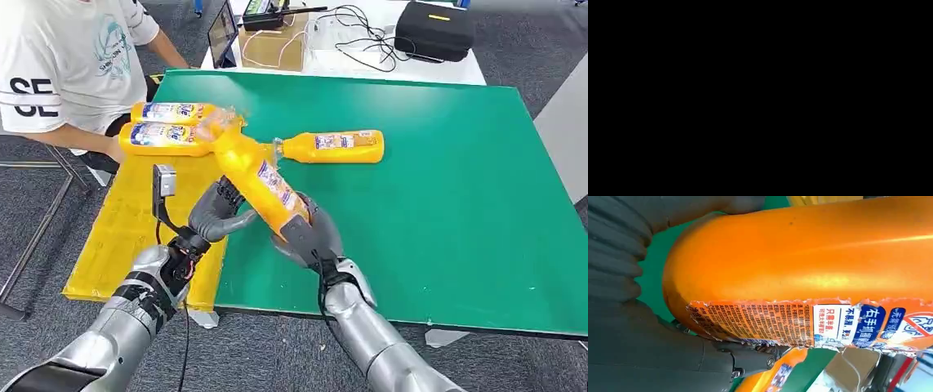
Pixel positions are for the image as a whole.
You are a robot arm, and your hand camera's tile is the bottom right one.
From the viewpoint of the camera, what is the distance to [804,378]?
638mm

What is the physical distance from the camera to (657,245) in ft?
0.663

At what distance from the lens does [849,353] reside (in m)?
0.713

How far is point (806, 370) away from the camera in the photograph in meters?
0.619

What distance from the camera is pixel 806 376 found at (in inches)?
25.08

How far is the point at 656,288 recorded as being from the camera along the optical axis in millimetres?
221

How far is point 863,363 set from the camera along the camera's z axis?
67.1 centimetres

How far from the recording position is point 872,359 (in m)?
0.668
